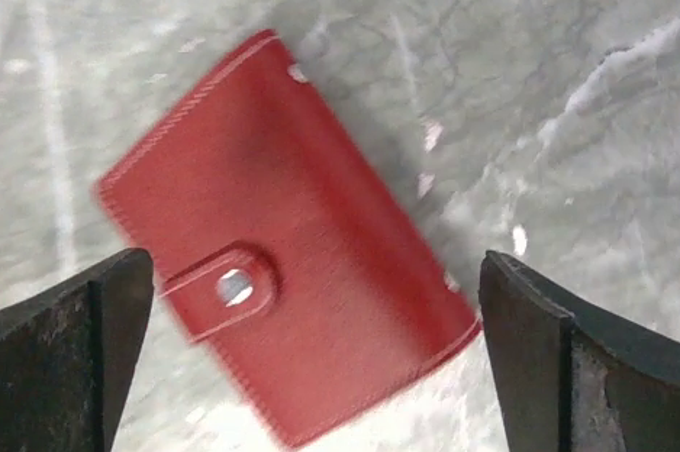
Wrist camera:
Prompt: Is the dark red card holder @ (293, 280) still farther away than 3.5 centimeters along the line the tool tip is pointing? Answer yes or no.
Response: No

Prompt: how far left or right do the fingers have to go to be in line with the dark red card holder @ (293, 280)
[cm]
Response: 0.7 centimeters left, approximately.

